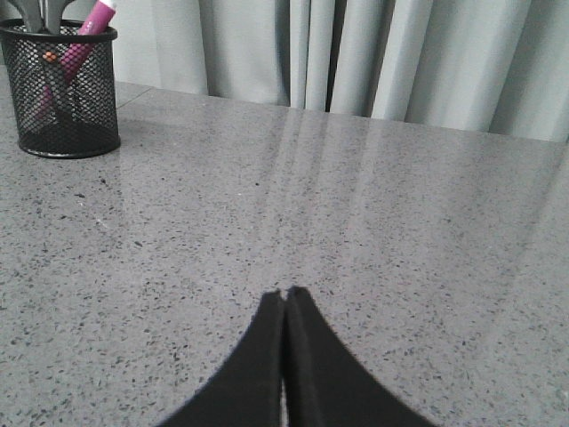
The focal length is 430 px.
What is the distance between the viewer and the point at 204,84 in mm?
609

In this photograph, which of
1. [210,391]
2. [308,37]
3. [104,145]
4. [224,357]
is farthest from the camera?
[308,37]

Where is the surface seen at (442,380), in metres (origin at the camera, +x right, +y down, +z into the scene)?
(0.070, 0.080, 0.200)

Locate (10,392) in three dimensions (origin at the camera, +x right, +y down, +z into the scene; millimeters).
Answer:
(-109, 74, 171)

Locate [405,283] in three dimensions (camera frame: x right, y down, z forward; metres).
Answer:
(0.071, 0.047, 0.262)

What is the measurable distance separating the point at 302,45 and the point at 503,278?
408 millimetres

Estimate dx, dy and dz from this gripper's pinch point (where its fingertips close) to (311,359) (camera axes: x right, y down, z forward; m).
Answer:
(0.004, -0.004, -0.038)

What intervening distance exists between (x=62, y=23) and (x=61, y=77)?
0.302ft

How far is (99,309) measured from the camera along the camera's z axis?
0.706ft

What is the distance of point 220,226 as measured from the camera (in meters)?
0.298

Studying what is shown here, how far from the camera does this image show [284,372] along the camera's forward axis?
88mm

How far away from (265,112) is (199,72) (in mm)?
121

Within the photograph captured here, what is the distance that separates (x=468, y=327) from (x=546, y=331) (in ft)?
0.144

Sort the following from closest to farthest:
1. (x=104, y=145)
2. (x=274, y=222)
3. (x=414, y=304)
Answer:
(x=414, y=304), (x=274, y=222), (x=104, y=145)

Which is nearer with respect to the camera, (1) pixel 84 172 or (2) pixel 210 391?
(2) pixel 210 391

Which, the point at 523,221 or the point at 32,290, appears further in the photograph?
the point at 523,221

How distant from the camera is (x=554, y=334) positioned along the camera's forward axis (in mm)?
236

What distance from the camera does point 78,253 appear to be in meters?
0.251

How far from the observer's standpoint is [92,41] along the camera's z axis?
1.131 ft

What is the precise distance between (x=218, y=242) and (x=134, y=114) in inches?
10.83

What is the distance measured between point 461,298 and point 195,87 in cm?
47.1

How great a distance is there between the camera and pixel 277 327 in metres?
0.091

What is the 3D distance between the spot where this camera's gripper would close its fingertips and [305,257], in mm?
158

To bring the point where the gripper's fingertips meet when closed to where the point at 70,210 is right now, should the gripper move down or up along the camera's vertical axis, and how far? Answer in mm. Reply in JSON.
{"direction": "up", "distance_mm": 28}

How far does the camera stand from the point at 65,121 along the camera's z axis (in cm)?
36.0

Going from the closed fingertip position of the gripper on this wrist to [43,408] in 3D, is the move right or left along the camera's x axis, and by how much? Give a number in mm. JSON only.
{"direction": "left", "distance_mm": 94}
